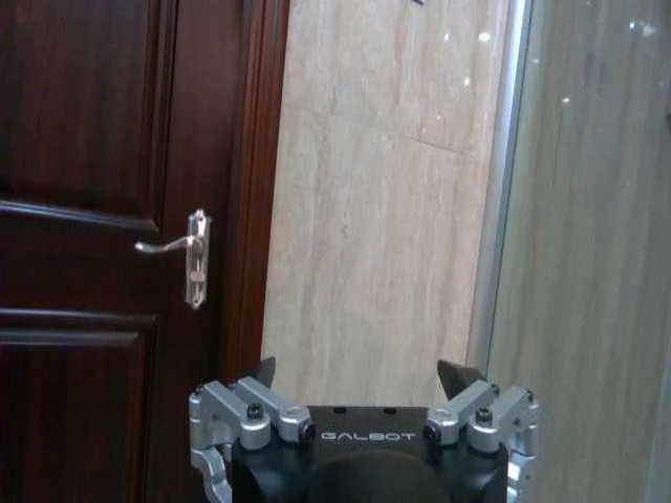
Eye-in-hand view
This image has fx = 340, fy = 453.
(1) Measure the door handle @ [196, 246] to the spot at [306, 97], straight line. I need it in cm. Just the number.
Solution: 31.2
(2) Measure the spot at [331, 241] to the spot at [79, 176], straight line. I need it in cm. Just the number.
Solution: 48.0
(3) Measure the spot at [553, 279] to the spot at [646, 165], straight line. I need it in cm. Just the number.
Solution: 46.1
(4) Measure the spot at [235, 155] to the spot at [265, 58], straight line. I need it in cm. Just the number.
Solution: 14.4
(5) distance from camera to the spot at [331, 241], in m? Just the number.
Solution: 0.700
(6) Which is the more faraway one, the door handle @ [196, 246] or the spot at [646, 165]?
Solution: spot at [646, 165]
